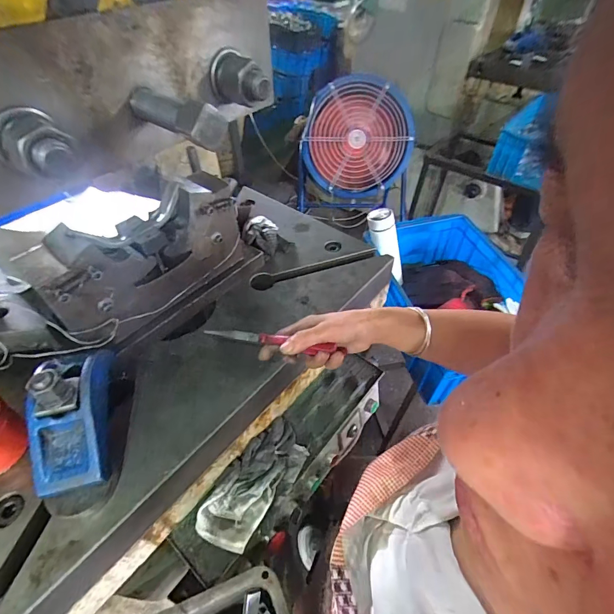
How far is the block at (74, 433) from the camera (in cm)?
39.9
